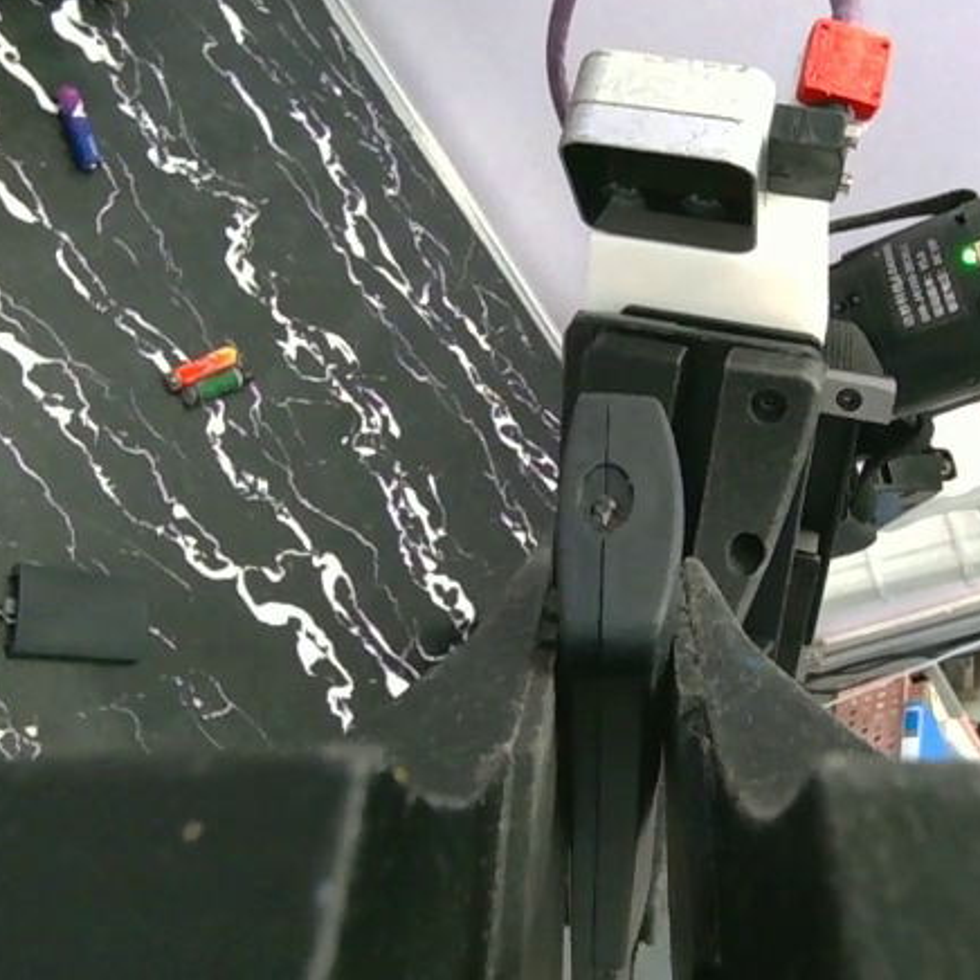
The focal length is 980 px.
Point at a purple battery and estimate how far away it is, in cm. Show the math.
Location: (79, 126)
Edge pixels: (63, 85), (91, 171)
Apparent size = sqrt((91 - 63)^2 + (171 - 85)^2) = 90 px
Physical size: about 4.8 cm
Depth = focal length * physical size / apparent size = 980 * 4.8 / 90 = 52.3 cm
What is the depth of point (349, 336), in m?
0.620
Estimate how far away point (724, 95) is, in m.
0.194
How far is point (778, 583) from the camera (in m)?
0.230
